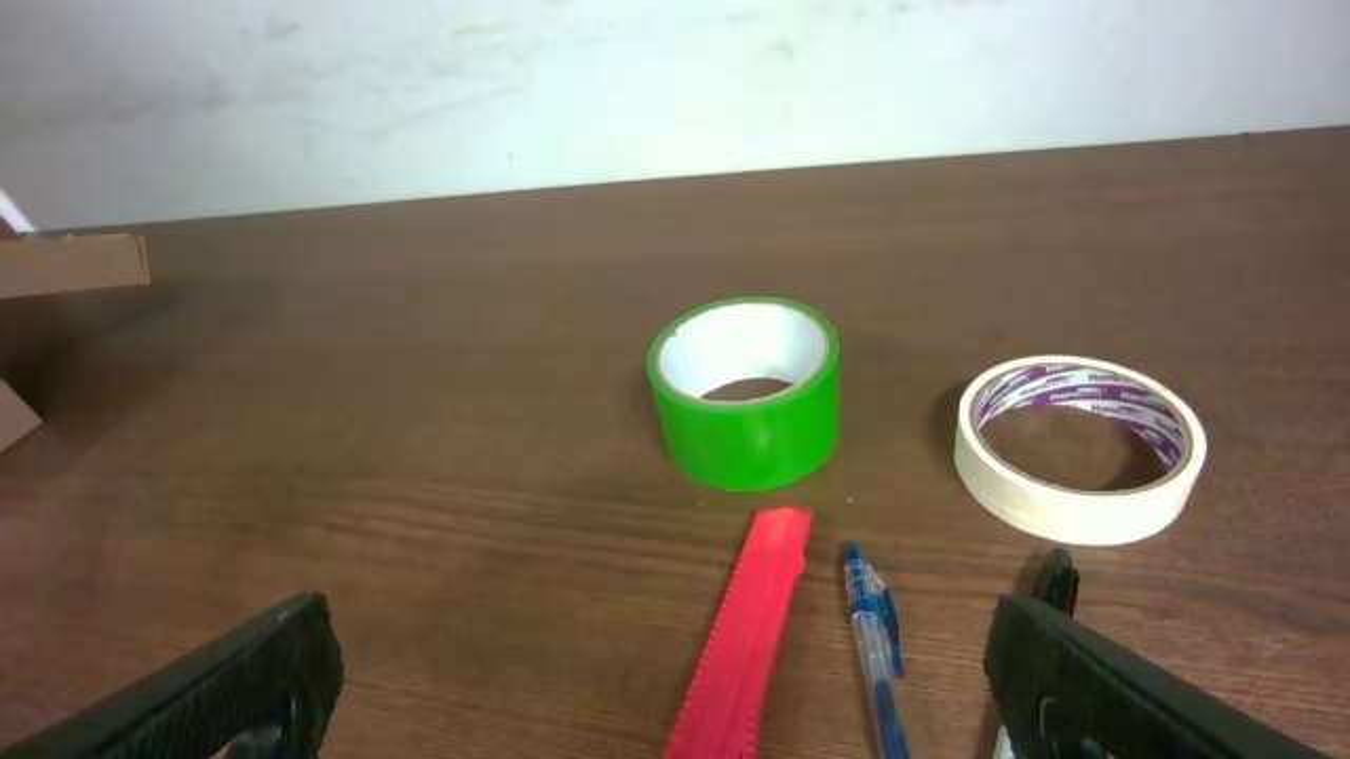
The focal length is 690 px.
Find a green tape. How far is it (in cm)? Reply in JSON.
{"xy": [747, 443], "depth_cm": 30.0}
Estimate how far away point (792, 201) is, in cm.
54.7
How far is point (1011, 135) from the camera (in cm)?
54.7
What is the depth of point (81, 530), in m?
0.382
